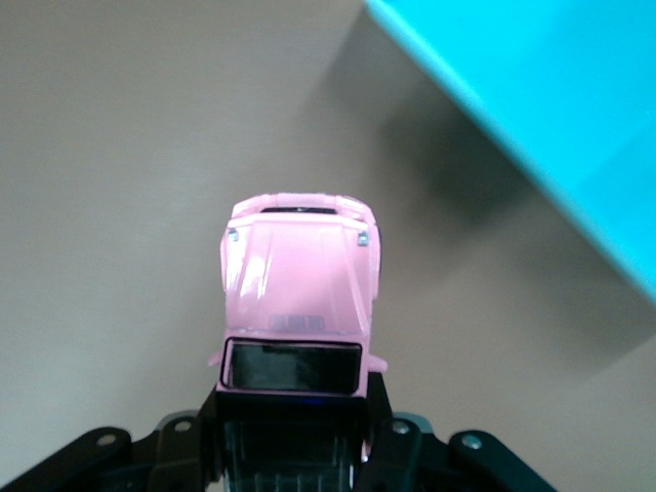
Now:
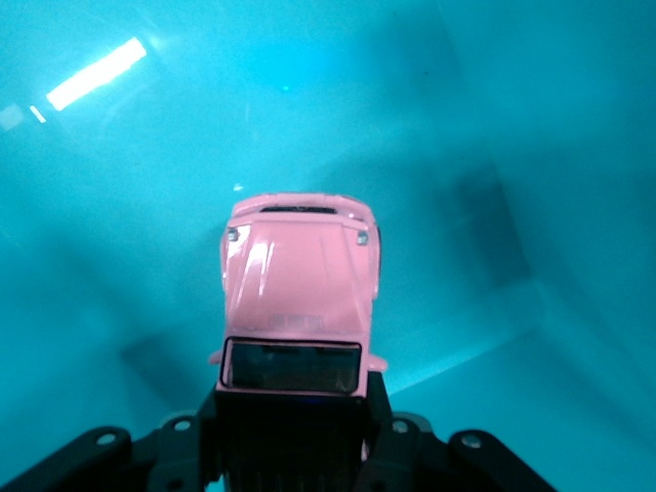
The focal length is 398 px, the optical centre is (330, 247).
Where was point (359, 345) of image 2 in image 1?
moved
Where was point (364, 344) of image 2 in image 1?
moved
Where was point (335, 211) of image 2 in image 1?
moved
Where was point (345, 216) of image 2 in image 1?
moved
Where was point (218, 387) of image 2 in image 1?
on the gripper
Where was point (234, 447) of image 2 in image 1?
moved
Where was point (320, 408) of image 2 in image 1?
moved
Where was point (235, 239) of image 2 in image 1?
moved
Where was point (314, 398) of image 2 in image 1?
moved
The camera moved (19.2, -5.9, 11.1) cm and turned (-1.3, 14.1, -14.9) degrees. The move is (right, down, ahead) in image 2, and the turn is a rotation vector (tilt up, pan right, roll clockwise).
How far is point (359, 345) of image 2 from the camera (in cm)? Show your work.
Same point in image 1: it moved, so can't triangulate
Depth ≈ 12.8 cm
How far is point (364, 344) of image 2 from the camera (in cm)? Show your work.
Same point in image 1: it moved, so can't triangulate
Depth ≈ 12.9 cm
